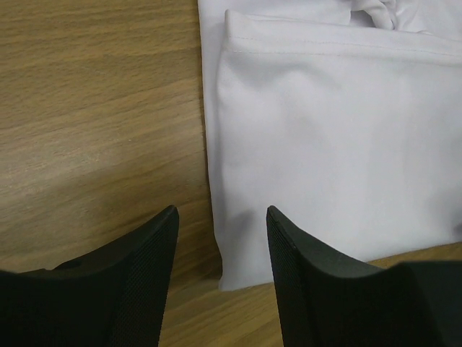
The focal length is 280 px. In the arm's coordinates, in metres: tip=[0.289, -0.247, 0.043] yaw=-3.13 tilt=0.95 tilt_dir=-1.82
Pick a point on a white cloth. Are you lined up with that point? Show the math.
White cloth: pixel (334, 113)
Spot straight below the gripper: (209, 209)
Offset right in the image ≈ 0.079 m
Offset up in the image ≈ 0.061 m
Image right, in the arm's axes = (cos(yaw), sin(yaw)) = (cos(-3.13), sin(-3.13)) = (-1.000, -0.012)
Image up, in the arm's axes = (-sin(yaw), cos(yaw)) = (0.012, -1.000)
Move = offset right × image right + offset up × image up = 0.079 × (-1.000, -0.012) + 0.061 × (0.012, -1.000) = (-0.078, -0.062) m
New position = tip + move = (0.289, -0.247) + (-0.078, -0.062) = (0.211, -0.309) m
Distance to move = √((-0.078)² + (-0.062)²) = 0.100 m
Lined up (within 0.02 m)? 0.100 ≥ 0.02, so no
